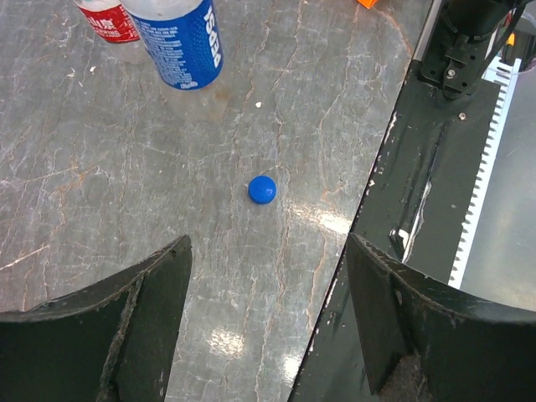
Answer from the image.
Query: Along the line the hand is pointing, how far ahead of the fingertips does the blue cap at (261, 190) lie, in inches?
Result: about 6.2 in
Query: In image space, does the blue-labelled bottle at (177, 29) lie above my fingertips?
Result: yes
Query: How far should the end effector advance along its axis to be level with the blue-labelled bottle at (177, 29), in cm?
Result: about 15.4 cm
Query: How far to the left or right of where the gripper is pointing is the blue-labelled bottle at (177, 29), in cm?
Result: 6.3 cm left
